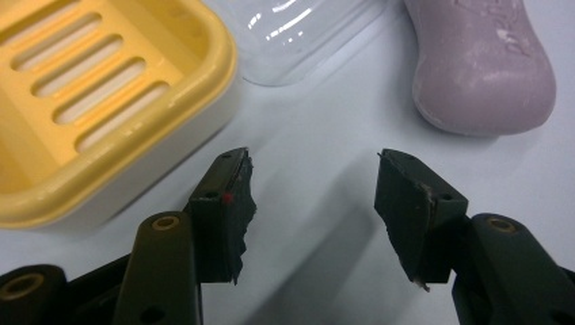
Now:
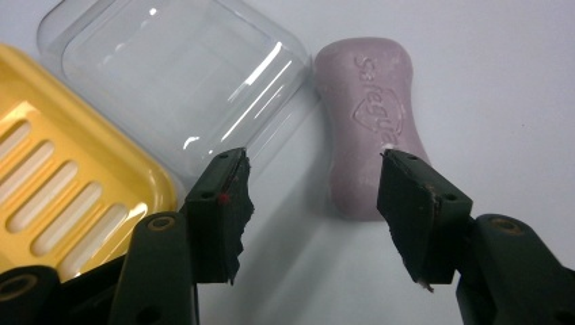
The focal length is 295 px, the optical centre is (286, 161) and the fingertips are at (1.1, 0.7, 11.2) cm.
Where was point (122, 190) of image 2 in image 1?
[167, 66]
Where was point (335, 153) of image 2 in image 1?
[427, 46]
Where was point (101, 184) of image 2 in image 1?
[145, 60]
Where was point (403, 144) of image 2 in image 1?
[519, 32]
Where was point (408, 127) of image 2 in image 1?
[523, 19]
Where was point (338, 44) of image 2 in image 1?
out of view
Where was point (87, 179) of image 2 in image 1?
[131, 53]
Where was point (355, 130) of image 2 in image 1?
[459, 14]
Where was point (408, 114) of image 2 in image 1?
[522, 6]
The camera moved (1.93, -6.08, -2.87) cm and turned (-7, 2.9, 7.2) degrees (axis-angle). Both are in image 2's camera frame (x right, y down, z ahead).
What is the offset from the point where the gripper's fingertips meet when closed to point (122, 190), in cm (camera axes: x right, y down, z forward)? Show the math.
Same point in image 1: (167, 66)
Lens distortion: small
Without the rotation = (167, 66) rotated by (7, -2.9, -7.2) degrees = (129, 40)
Parallax in y = 40 - 190 = -150 px
Pixels from centre = 40 - 161 = -121 px
Depth = (focal length · move down - pixels from centre · move ahead) / parallax = (295 · (-6.08) - (-121) · (-2.87)) / (-150) = (-1793.6 - 347.27) / (-150) = -2140.87 / (-150) = 14.3 cm
Right of the camera = (x - centre x) · depth / focal length = (122 - 286) · 14.3 / 295 = -7.9 cm
Down from the camera = (y - centre y) · depth / focal length = (190 - 161) · 14.3 / 295 = 1.4 cm
From the fingertips = (right, down, depth) - fingertips = (-7.9, 1.4, 14.3) - (1.1, 0.7, 11.2) = (-9.0, 0.7, 3.1) cm
Between the fingers? no
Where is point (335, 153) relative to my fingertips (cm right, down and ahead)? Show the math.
Same point in image 1: (427, 46)
Lens distortion: small
Without the rotation = (427, 46) rotated by (7, -2.9, -7.2) degrees = (399, -12)
Parallax in y = -12 - 153 = -165 px
Pixels from centre = -12 - 161 = -173 px
Depth = (focal length · move down - pixels from centre · move ahead) / parallax = (295 · (-6.08) - (-173) · (-2.87)) / (-165) = (-1793.6 - 496.51) / (-165) = -2290.11 / (-165) = 13.9 cm
Right of the camera = (x - centre x) · depth / focal length = (335 - 286) · 13.9 / 295 = 2.3 cm
Down from the camera = (y - centre y) · depth / focal length = (153 - 161) · 13.9 / 295 = -0.4 cm
From the fingertips = (right, down, depth) - fingertips = (2.3, -0.4, 13.9) - (1.1, 0.7, 11.2) = (1.2, -1.1, 2.7) cm
Between the fingers? no
